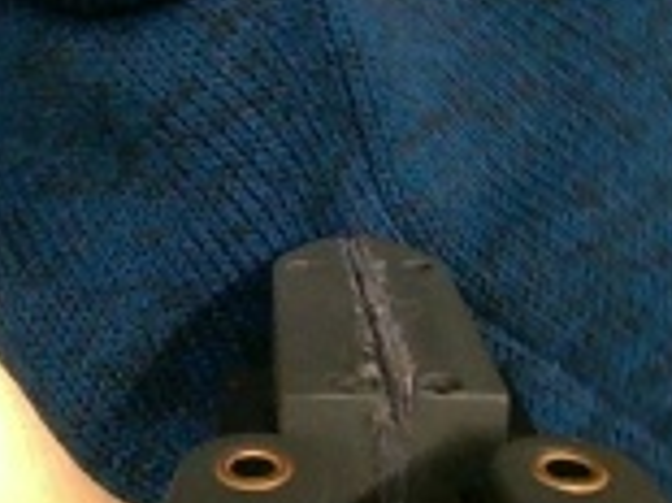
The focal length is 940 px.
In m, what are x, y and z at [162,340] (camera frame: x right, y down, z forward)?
(-0.020, 0.010, 0.104)

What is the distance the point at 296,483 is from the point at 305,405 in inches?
0.40

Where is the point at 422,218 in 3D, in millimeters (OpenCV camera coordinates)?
(11, -4, 124)

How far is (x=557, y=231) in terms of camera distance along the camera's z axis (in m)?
0.141

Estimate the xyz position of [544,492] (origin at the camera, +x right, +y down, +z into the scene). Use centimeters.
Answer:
(1.5, 1.8, 7.2)

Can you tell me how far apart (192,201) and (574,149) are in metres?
0.068

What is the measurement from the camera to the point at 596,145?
0.152m

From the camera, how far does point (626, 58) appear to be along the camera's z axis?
6.18 inches

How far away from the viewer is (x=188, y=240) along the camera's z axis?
109mm

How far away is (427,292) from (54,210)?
0.045 meters

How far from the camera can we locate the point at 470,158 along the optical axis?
0.445 ft

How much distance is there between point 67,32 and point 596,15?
0.282ft

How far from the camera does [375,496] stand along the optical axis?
0.272 feet

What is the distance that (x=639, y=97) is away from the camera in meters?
0.156

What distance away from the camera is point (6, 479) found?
120 millimetres

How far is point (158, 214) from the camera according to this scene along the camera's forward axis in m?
0.110
